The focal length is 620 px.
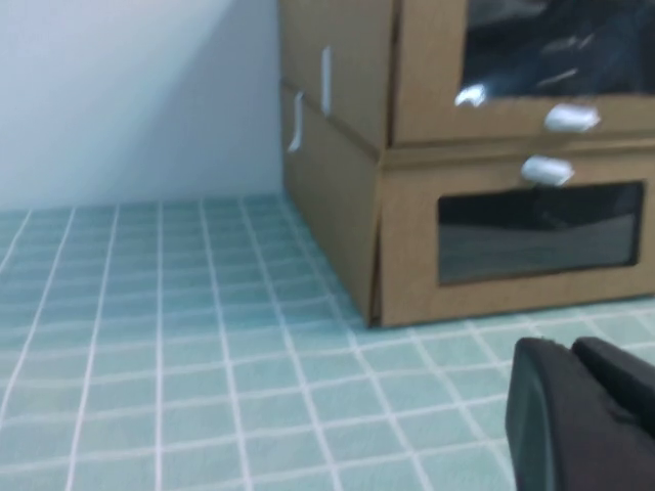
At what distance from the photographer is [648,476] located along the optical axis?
73 millimetres

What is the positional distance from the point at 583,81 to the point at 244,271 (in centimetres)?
31.2

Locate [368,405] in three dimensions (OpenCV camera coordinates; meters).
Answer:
(0.030, 0.097, 0.395)

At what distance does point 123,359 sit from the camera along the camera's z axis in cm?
43.3

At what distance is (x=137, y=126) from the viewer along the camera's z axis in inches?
27.02

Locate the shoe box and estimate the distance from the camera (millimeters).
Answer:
(431, 72), 406 millimeters

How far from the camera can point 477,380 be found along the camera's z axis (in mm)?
423

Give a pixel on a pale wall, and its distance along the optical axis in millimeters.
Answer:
(132,91), 671 millimeters

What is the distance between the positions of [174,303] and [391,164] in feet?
0.692

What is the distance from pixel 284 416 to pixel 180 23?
18.00 inches

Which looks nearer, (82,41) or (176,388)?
(176,388)

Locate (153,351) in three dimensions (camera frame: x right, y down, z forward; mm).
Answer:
(-119, 69, 443)

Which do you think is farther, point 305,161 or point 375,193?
point 305,161

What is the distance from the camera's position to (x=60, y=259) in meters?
0.572

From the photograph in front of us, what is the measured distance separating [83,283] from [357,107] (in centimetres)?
27.4

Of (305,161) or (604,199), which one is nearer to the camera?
(604,199)

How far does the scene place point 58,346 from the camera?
17.59 inches

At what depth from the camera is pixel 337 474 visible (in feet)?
1.121

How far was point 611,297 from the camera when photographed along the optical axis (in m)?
0.521
